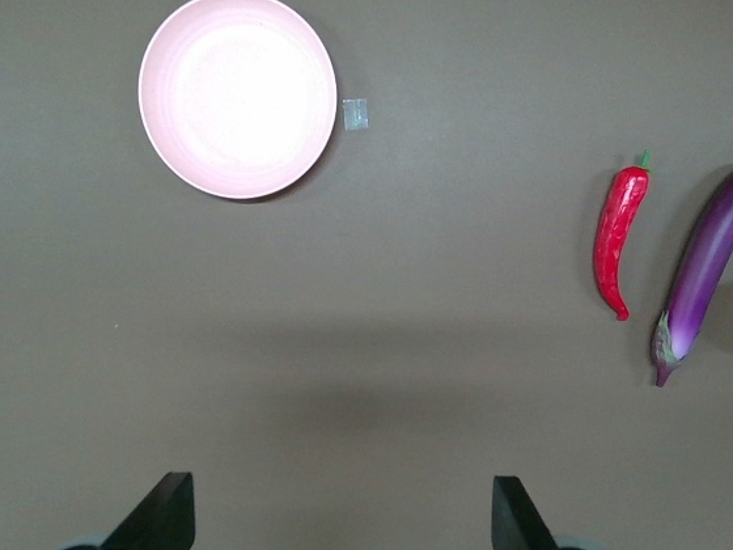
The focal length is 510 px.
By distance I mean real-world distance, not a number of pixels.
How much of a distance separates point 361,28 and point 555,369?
16.22 inches

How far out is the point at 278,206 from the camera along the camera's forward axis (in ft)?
1.764

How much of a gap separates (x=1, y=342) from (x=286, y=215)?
0.347 metres

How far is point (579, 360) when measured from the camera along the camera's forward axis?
54.6 centimetres

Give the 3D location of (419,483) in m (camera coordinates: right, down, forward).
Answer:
(0.060, 0.237, 0.564)

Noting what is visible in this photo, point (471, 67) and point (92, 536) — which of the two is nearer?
point (471, 67)

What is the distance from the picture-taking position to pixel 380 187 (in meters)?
0.534

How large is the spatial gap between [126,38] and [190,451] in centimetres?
44.2

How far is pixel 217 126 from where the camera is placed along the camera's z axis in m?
0.524

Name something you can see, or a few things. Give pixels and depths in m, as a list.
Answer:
- pink plate [238, 93]: 0.520 m

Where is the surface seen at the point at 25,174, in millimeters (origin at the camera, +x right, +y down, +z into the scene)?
(-359, -105, 542)

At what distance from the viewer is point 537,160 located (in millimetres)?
525

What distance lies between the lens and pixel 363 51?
0.520 m

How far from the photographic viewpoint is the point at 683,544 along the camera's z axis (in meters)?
0.563

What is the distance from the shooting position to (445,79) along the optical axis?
51.9 centimetres

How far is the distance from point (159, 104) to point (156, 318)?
0.729 feet

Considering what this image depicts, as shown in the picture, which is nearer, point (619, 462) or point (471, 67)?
point (471, 67)
